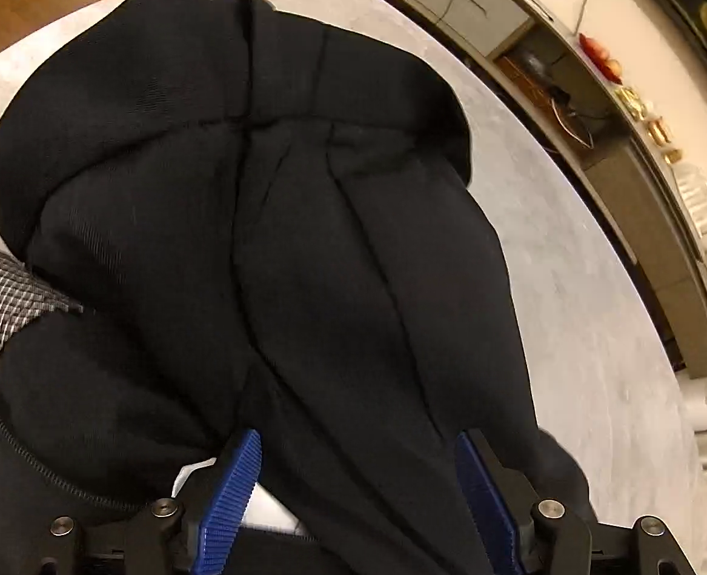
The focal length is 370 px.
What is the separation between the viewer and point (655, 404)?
34.1 centimetres

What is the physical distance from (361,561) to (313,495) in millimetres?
41

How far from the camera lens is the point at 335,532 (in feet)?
0.462

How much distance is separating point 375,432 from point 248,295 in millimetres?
81

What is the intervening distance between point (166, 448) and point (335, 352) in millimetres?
83

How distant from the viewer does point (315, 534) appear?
141 millimetres

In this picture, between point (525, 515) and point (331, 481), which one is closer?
point (525, 515)

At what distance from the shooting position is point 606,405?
0.279m

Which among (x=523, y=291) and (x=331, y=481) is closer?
(x=331, y=481)

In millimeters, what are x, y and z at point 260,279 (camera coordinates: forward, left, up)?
(156, 39, 4)

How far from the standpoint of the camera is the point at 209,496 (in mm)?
75

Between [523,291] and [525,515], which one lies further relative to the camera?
[523,291]

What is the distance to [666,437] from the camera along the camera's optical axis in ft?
1.135

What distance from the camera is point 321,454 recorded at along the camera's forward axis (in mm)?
149

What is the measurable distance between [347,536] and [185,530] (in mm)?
103

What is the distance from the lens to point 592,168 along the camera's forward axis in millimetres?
1102

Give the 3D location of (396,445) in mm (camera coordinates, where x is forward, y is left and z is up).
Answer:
(158, -20, -71)

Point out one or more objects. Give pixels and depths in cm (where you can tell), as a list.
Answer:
- trousers [251,208]
- zip [25,453]
- white label [269,511]: 14.1 cm
